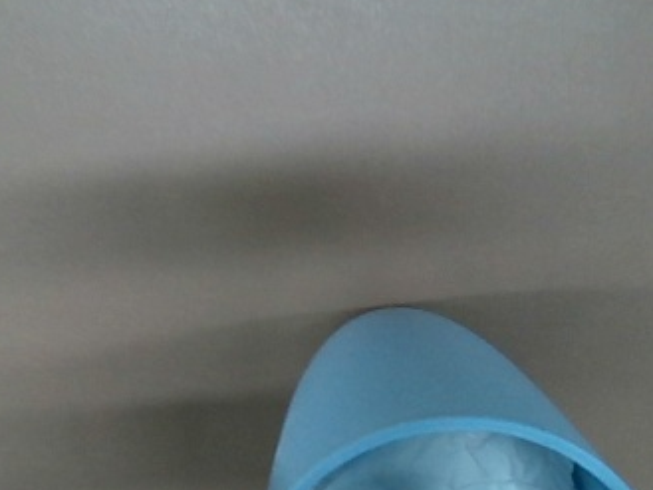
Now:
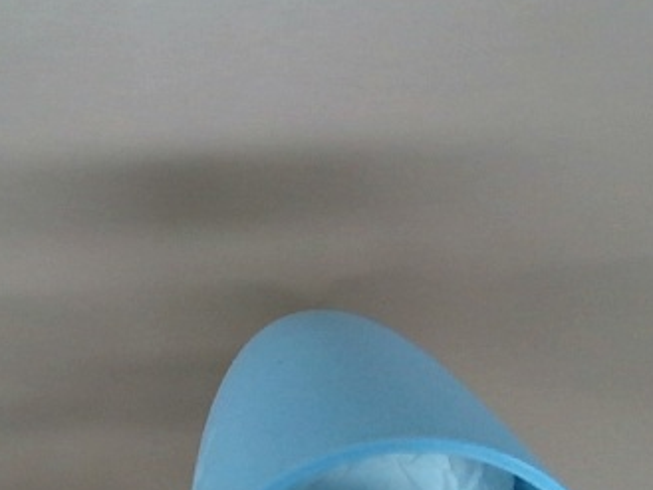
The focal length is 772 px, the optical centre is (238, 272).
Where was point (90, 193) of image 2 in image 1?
[543, 166]
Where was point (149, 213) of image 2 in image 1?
[622, 189]
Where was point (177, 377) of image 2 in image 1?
[642, 410]
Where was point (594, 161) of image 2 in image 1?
out of view
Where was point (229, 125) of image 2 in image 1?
out of view
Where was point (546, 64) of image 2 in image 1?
out of view
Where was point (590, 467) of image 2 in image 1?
out of view
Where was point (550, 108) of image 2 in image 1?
out of view
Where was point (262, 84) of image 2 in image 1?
out of view
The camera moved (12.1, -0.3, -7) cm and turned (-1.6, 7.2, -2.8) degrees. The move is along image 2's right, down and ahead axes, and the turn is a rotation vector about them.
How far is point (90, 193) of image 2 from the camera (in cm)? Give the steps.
Match in image 1: (543, 166)
Lens distortion: small
Corrected for the turn = (543, 166) rotated by (1.6, -7.2, 2.8) degrees = (442, 161)
Parallax in x = 442 - 90 = 352 px
Pixels from centre = 442 - 238 = 204 px
Depth = (focal length * move right - pixels from centre * move ahead) / parallax = (772 * 12.1 - 204 * (-7)) / 352 = (9341.2 - (-1428)) / 352 = 10769.2 / 352 = 30.6 cm
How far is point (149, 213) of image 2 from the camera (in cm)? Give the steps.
Match in image 1: (622, 189)
Lens distortion: small
Corrected for the turn = (622, 189) rotated by (1.6, -7.2, 2.8) degrees = (512, 188)
Parallax in x = 512 - 149 = 363 px
Pixels from centre = 512 - 238 = 274 px
Depth = (focal length * move right - pixels from centre * move ahead) / parallax = (772 * 12.1 - 274 * (-7)) / 363 = (9341.2 - (-1918)) / 363 = 11259.2 / 363 = 31.0 cm
